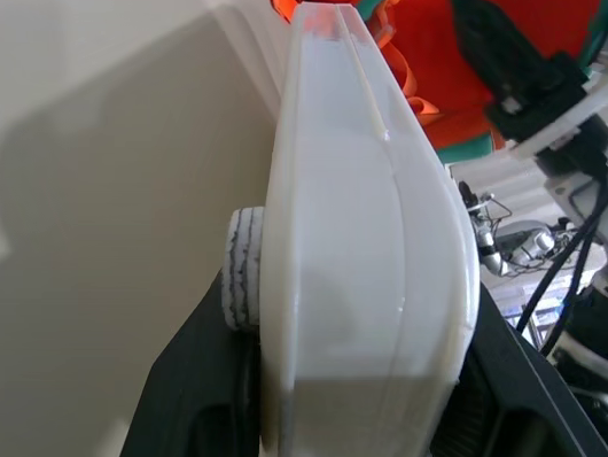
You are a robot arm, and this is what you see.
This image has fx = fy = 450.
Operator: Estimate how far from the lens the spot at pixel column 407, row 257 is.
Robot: 6.1 centimetres
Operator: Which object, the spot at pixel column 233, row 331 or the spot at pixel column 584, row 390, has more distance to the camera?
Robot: the spot at pixel column 584, row 390
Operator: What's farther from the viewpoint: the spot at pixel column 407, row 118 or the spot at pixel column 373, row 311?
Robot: the spot at pixel column 407, row 118
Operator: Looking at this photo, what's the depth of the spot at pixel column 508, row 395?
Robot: 5.9 centimetres
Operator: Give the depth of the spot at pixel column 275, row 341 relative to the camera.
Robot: 6.0 centimetres
